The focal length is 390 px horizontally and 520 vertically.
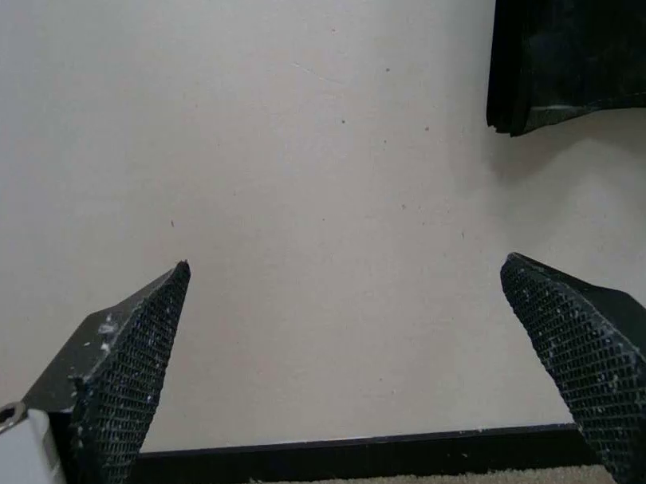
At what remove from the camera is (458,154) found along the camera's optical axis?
1.632 ft

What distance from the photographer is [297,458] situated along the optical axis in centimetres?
62.5

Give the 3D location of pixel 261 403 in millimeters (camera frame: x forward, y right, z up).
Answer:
(608, -96, -189)

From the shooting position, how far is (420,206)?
1.699ft

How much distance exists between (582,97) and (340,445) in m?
0.478

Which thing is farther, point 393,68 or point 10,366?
point 10,366

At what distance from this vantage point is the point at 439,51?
47.1 centimetres

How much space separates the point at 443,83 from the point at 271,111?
218 mm

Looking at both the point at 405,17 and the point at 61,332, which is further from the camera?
the point at 61,332

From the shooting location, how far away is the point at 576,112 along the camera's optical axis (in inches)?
17.02

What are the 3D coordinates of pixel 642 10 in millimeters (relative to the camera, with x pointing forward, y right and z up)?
(390, 319, 173)

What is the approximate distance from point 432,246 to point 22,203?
59.2 centimetres

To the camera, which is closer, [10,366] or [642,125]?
[642,125]

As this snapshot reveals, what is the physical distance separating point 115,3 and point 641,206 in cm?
69.3

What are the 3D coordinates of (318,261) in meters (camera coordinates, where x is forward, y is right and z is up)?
(0.547, -0.006, -0.020)

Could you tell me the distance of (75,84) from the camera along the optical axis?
514mm

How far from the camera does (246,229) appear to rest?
1.787 feet

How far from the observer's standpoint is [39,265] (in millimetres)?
579

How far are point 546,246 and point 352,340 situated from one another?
278mm

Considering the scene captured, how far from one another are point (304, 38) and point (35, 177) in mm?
414

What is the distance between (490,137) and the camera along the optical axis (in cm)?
49.0
